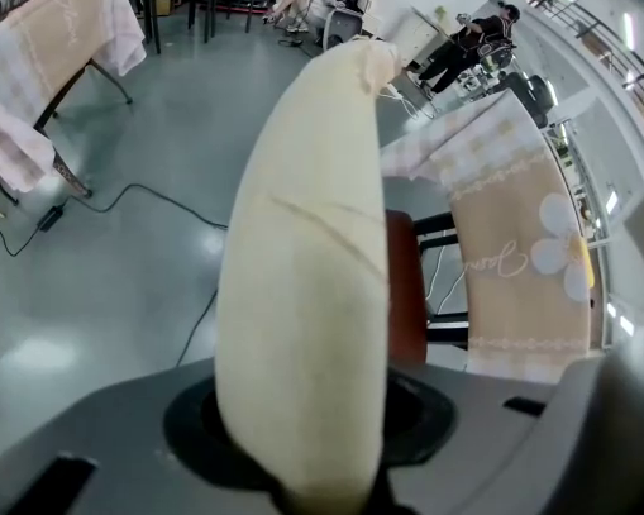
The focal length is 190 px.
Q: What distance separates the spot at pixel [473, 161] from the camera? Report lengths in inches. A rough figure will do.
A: 13 inches
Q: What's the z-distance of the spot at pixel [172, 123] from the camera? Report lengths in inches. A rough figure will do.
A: 24 inches
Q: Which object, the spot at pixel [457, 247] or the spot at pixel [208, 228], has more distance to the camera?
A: The spot at pixel [457, 247]
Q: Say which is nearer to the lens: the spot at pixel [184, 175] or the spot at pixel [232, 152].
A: The spot at pixel [184, 175]
